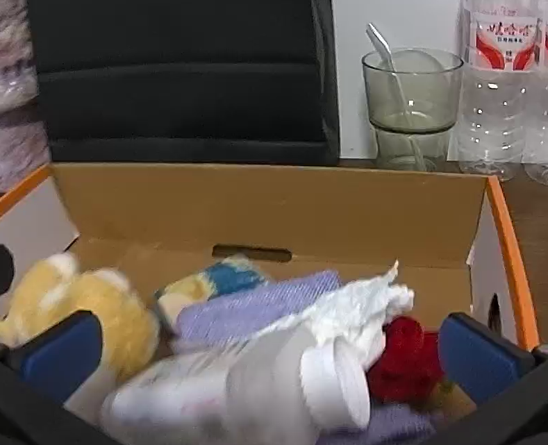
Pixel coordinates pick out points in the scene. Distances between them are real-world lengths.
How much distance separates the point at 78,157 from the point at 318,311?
0.30 m

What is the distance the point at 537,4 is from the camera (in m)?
0.35

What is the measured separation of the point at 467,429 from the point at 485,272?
237mm

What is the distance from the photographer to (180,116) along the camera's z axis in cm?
40.7

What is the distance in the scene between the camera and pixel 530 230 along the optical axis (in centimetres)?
37.0

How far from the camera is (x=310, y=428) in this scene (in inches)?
7.36

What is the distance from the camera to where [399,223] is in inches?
13.14

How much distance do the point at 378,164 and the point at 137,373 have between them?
29.6 centimetres

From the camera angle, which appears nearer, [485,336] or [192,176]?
[485,336]

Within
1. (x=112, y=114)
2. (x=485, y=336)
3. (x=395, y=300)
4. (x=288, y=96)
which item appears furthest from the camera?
(x=112, y=114)

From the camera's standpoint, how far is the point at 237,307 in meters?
0.29

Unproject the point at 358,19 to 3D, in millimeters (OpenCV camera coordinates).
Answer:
(77, -185, 441)

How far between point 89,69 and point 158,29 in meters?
0.07

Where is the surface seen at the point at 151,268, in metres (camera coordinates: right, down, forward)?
(-0.090, 0.034, 0.374)

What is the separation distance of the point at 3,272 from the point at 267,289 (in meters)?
0.16

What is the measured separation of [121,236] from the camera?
0.40 meters

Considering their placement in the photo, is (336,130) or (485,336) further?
(336,130)

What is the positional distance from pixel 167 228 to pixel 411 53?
0.27 meters

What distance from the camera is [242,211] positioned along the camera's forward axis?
14.15 inches

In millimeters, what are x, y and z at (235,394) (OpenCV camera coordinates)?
(-14, 62, 180)

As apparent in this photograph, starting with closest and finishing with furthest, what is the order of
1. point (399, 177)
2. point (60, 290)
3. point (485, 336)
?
point (485, 336) → point (60, 290) → point (399, 177)

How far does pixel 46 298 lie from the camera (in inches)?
9.73

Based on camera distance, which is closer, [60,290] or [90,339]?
[90,339]
